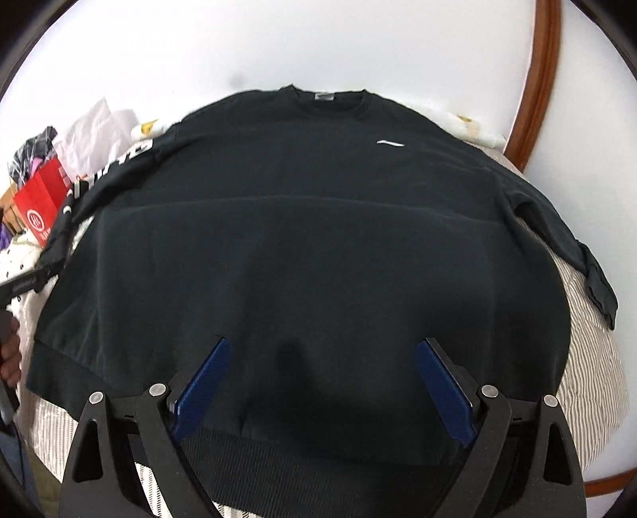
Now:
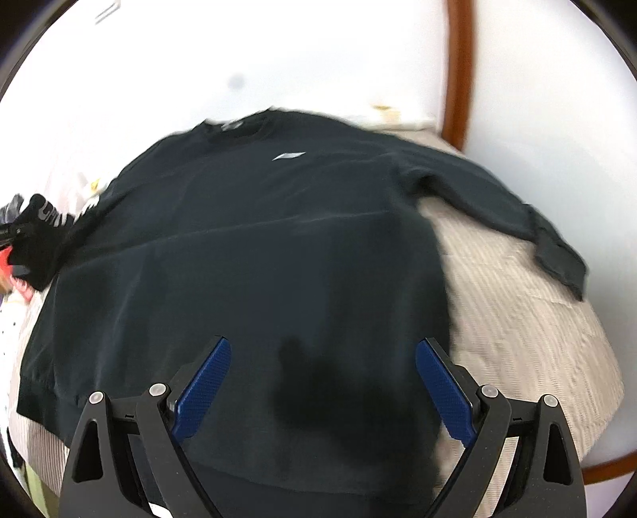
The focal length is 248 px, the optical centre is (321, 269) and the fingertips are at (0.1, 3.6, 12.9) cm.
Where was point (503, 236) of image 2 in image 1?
[566, 265]
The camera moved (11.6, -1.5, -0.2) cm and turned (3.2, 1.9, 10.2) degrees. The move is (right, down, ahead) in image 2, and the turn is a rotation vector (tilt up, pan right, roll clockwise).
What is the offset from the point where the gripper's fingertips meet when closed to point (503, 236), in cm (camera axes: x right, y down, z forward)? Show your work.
In image 1: (566, 265)
Lens distortion: too large to triangulate
Depth: about 22.0 cm
Right of the camera: about 20.2 cm
Down from the camera: about -3.6 cm
From the fingertips = (right, down, depth) - fingertips = (20.2, -3.6, 22.0) - (0.1, 3.6, 12.9) = (20.1, -7.2, 9.1) cm
Between the fingers? no
